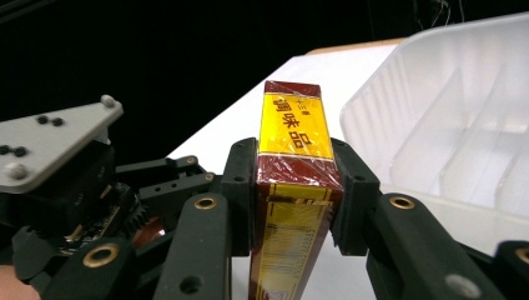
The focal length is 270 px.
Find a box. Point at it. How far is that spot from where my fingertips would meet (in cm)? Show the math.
Where the fingertips would meet: pixel (285, 170), depth ≈ 11.2 cm
Box: pixel (300, 190), depth ≈ 7.9 cm
Forward = object depth − fingertip depth = 7.9 − 11.2 = -3.3 cm
Right of the fingertips ≈ 0.2 cm
Down from the fingertips ≈ 0.3 cm
Total distance = √(forward² + right² + down²) = √((-3.3)² + 0.2² + 0.3²) = 3.3 cm
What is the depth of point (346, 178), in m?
0.080
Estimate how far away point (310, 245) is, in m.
0.093
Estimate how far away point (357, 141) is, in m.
0.199
